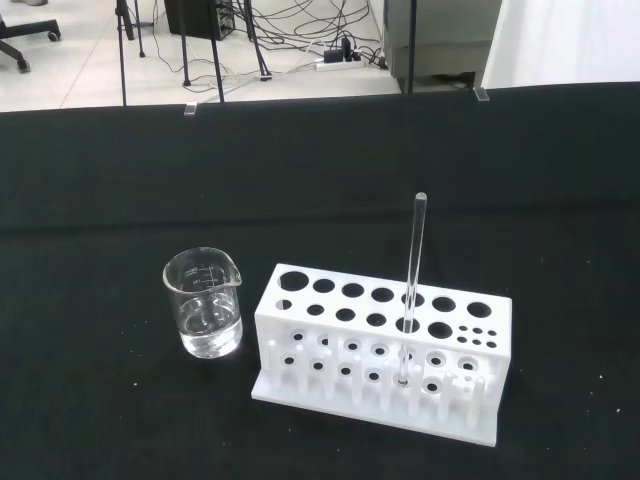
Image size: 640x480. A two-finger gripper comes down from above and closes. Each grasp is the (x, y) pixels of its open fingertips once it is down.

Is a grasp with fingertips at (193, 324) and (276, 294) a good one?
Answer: No

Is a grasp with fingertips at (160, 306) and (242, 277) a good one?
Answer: Yes

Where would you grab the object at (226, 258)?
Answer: [[158, 301], [248, 281]]

